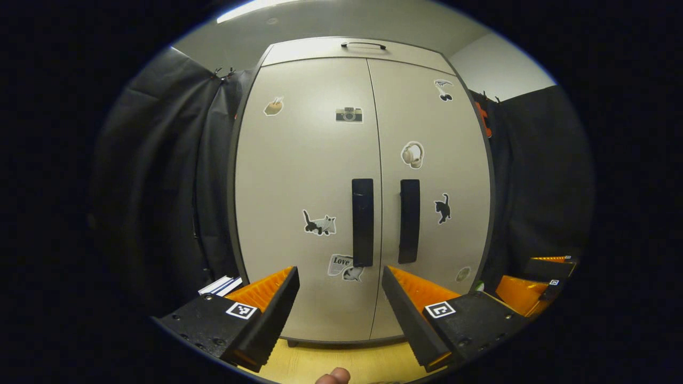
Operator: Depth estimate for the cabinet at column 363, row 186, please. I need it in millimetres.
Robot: 223 millimetres
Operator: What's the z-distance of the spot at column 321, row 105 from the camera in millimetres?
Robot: 238 millimetres
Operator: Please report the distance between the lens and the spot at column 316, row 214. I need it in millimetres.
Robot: 231 millimetres
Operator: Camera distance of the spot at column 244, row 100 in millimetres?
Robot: 225 millimetres
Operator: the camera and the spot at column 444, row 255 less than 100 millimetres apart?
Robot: No
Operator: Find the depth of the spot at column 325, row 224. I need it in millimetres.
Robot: 231 millimetres
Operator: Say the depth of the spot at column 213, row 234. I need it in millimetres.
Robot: 555 millimetres
